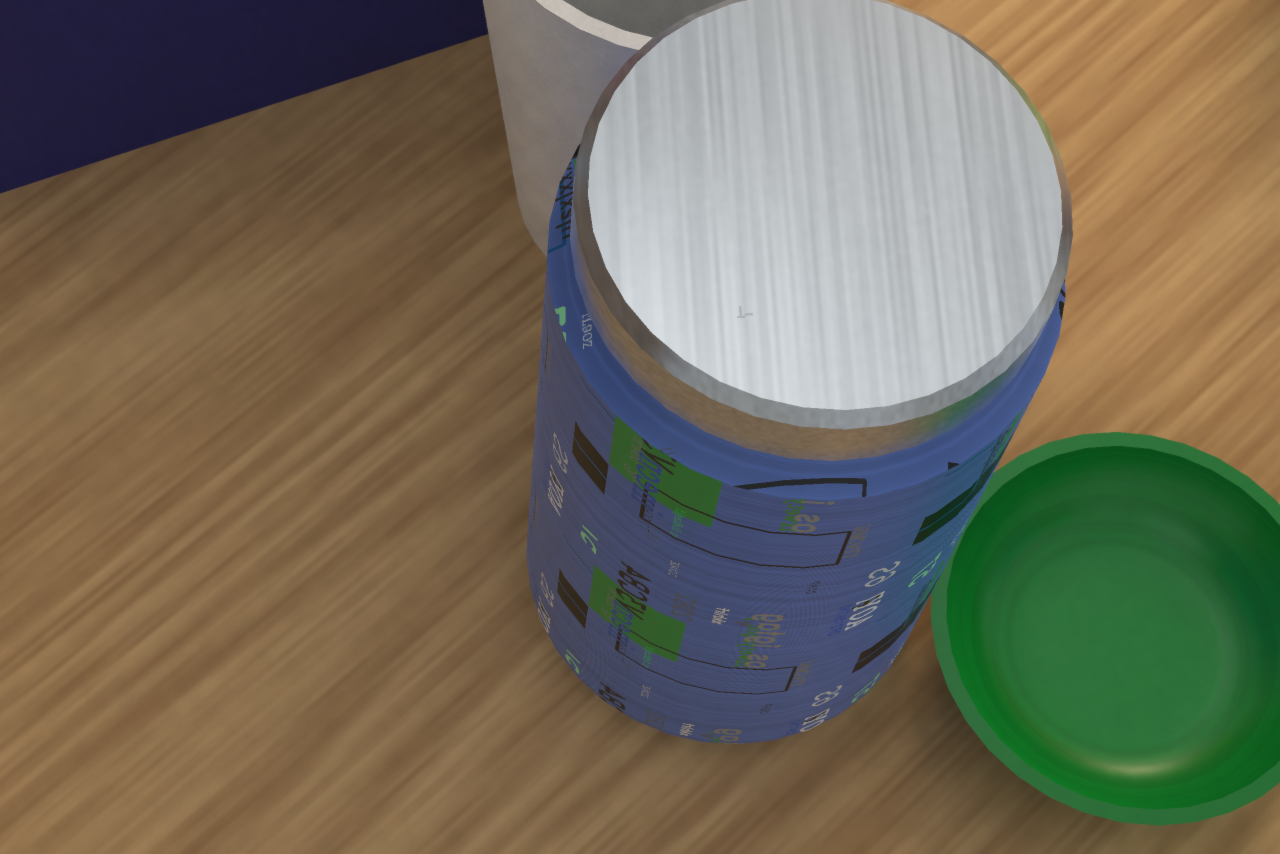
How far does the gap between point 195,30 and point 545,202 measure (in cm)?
7.8

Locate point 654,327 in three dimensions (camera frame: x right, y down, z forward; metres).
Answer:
(0.002, -0.014, 0.330)

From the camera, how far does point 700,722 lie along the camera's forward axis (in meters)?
0.444

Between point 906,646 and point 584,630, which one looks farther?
point 906,646

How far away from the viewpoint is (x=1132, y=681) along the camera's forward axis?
0.467 m

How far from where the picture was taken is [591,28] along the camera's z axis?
0.393 metres

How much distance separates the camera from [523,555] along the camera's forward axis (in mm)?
473

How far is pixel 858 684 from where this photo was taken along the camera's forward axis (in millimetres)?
445

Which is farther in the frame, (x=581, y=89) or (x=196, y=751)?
(x=196, y=751)

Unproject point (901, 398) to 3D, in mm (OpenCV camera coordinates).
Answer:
(36, -4, 329)

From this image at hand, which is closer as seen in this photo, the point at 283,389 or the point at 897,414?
the point at 897,414

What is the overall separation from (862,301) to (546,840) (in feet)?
0.518

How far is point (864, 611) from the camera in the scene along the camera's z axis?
1.300ft

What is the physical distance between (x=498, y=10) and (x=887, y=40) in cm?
9.0

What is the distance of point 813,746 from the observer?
461 mm

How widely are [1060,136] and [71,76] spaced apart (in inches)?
8.26

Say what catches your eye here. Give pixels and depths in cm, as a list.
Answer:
- bowl [1120,627]: 47.1 cm

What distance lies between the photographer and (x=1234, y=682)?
1.535 ft
